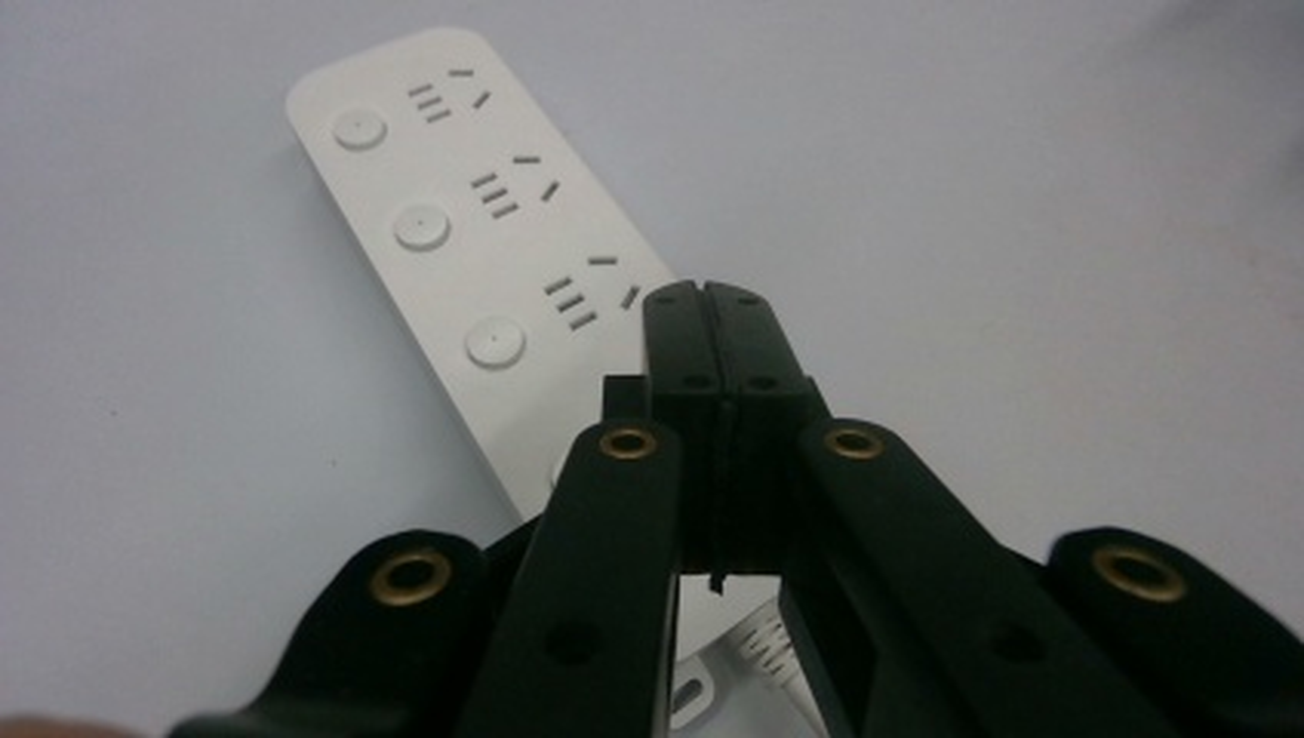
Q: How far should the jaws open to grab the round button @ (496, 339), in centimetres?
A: 1.4
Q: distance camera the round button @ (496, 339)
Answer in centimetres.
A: 17.0
